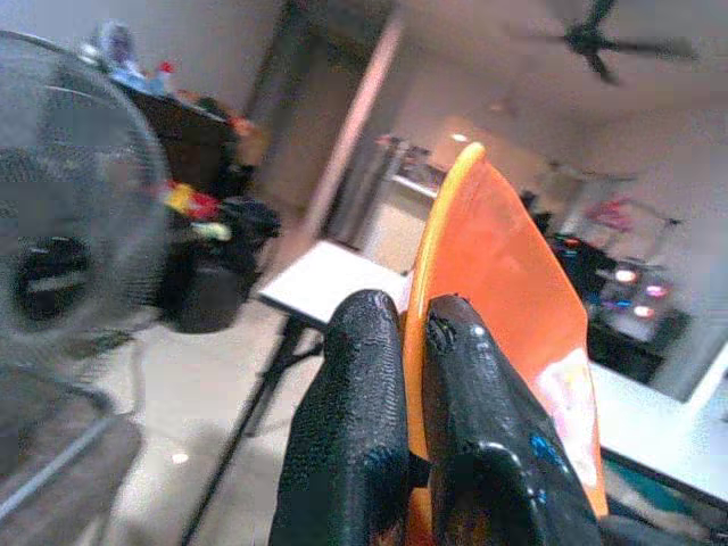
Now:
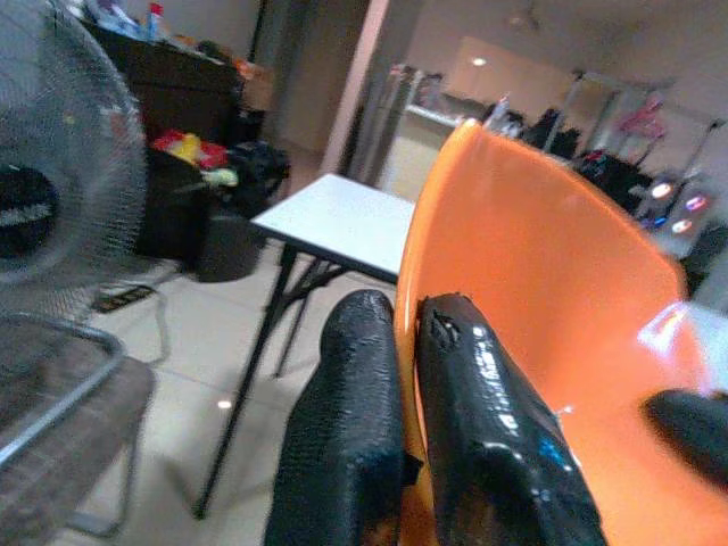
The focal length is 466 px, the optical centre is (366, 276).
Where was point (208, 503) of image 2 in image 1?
out of view
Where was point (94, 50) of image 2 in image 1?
[143, 132]
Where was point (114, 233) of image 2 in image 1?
[132, 295]
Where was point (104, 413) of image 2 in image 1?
[93, 473]
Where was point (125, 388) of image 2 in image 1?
[115, 448]
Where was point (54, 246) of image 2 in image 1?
[79, 308]
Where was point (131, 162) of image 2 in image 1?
[156, 228]
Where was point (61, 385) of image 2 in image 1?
[52, 443]
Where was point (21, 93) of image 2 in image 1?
[79, 171]
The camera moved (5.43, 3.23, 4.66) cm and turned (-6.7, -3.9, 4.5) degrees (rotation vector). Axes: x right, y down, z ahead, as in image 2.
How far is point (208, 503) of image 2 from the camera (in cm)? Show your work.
In image 1: out of view, so can't triangulate
Depth ≈ 96.3 cm
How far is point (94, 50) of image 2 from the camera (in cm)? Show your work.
In image 1: (143, 132)
Lens distortion: small
Without the rotation = (143, 132) rotated by (6.7, 3.9, -4.5) degrees = (160, 93)
Shift in x = 160 − 94 = 66 px
Pixels from centre = 160 − 366 = -206 px
Depth = (focal length × move right − pixels from centre × move ahead) ÷ shift = (466 × 5.43 − (-206) × 4.66) ÷ 66 = (2530.38 − (-959.96)) ÷ 66 = 3490.34 ÷ 66 = 52.9 cm
